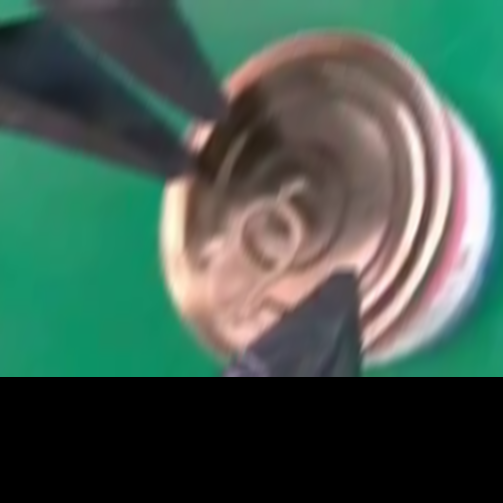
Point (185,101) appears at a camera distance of 6.7 inches.
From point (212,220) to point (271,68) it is 1.7 inches.
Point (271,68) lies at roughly 6.9 inches from the camera.
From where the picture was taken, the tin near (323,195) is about 6.4 inches away.
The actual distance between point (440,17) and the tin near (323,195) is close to 3.0 inches.
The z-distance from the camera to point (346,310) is 3.5 inches.
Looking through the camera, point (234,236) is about 6.9 inches away.
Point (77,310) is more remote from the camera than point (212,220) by 3.7 inches.
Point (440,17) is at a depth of 7.9 inches.
